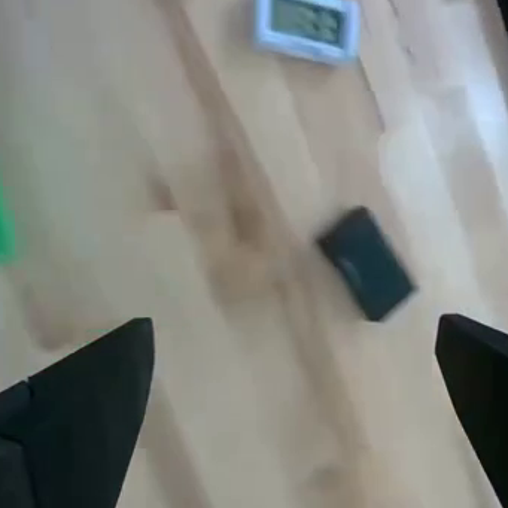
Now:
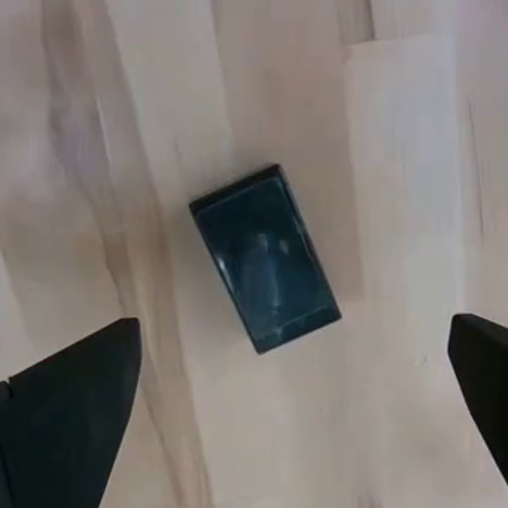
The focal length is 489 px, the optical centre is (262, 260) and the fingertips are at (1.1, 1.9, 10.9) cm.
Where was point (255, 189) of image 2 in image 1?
[358, 221]
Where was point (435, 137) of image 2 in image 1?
[430, 180]
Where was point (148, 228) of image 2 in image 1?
[294, 263]
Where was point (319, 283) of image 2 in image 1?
[402, 271]
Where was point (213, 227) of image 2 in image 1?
[337, 248]
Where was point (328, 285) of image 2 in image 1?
[406, 273]
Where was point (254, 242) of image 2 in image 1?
[361, 253]
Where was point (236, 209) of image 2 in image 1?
[348, 234]
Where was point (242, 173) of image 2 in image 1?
[341, 216]
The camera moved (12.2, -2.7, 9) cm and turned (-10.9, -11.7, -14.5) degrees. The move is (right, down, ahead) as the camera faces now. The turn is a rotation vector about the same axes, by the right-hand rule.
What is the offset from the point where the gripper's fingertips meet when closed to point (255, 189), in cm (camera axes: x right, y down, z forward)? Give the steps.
Same point in image 1: (358, 221)
Lens distortion: small
Without the rotation = (358, 221) rotated by (10.9, 11.7, 14.5) degrees = (492, 161)
Parallax in x = 492 − 255 = 237 px
Pixels from centre = 492 − 262 = 230 px
Depth = (focal length × move right − pixels from centre × move ahead) / parallax = (489 × 12.2 − 230 × 9) / 237 = (5965.8 − 2070) / 237 = 3895.8 / 237 = 16.4 cm
Right of the camera = (x − centre x) × depth / focal length = (255 − 262) × 16.4 / 489 = -0.2 cm
Down from the camera = (y − centre y) × depth / focal length = (189 − 260) × 16.4 / 489 = -2.4 cm
Offset = (right, down, depth) − fingertips = (-0.2, -2.4, 16.4) − (1.1, 1.9, 10.9) = (-1.3, -4.3, 5.5) cm
Would the fingertips close on that exact spot? no
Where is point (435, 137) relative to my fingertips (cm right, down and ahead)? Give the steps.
Same point in image 1: (430, 180)
Lens distortion: small
Without the rotation = (430, 180) rotated by (10.9, 11.7, 14.5) degrees = (593, 133)
Parallax in x = 593 − 435 = 158 px
Pixels from centre = 593 − 262 = 331 px
Depth = (focal length × move right − pixels from centre × move ahead) / parallax = (489 × 12.2 − 331 × 9) / 158 = (5965.8 − 2979) / 158 = 2986.8 / 158 = 18.9 cm
Right of the camera = (x − centre x) × depth / focal length = (435 − 262) × 18.9 / 489 = 6.7 cm
Down from the camera = (y − centre y) × depth / focal length = (137 − 260) × 18.9 / 489 = -4.8 cm
Offset = (right, down, depth) − fingertips = (6.7, -4.8, 18.9) − (1.1, 1.9, 10.9) = (5.6, -6.7, 8.0) cm
Would the fingertips close on that exact spot? no
